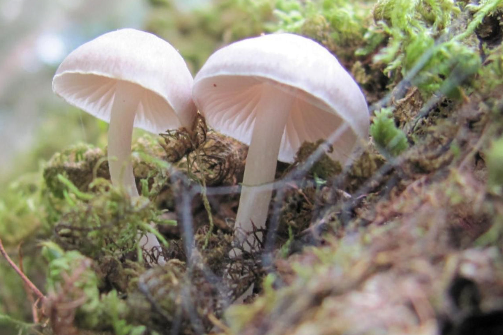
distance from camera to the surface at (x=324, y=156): 8.5 cm
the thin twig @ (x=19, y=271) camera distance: 8.7 cm
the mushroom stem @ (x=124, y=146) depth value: 9.0 cm
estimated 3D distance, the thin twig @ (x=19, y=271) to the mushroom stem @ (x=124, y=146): 2.4 cm
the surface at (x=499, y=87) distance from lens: 7.1 cm
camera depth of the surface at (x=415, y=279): 5.7 cm
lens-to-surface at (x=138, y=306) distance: 7.0 cm
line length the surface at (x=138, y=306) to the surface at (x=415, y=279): 3.1 cm
